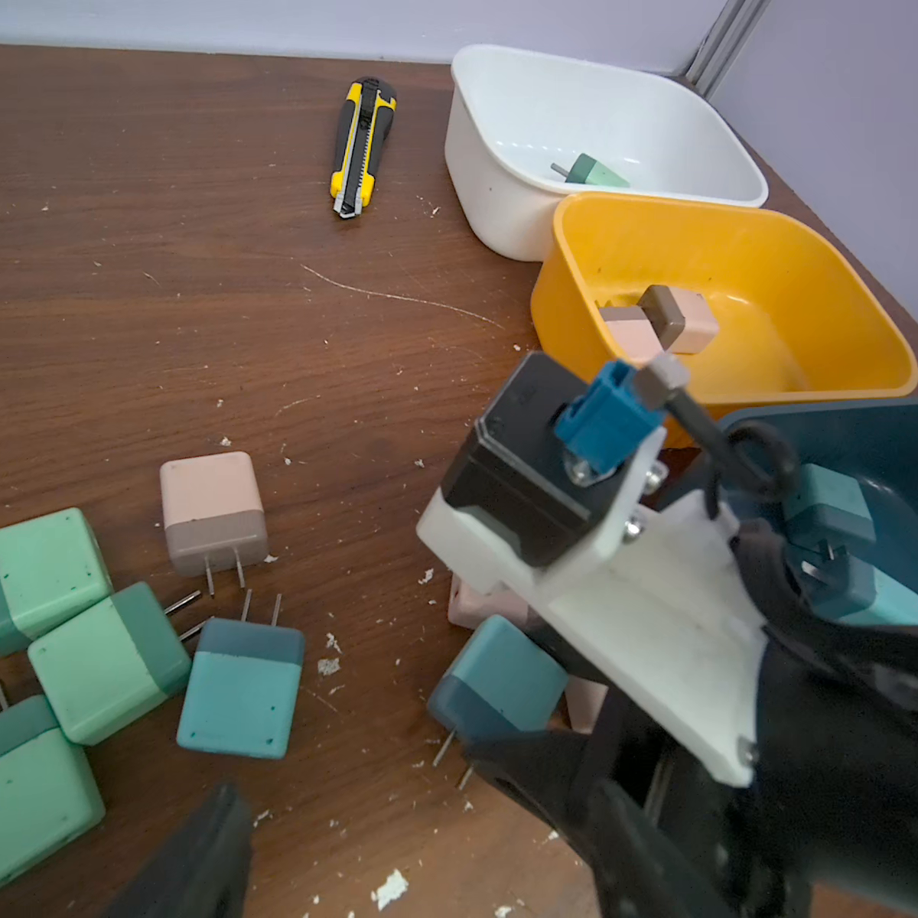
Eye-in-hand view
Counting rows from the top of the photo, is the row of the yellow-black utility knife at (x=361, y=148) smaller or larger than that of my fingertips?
Smaller.
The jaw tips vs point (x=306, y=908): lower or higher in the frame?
Higher.
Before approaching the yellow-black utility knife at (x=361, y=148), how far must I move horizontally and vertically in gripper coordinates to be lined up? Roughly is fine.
0.04 m left, 0.13 m up.
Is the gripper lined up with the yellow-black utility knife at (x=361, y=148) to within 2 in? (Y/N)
N
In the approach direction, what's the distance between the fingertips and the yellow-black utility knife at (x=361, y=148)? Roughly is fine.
0.40 m.
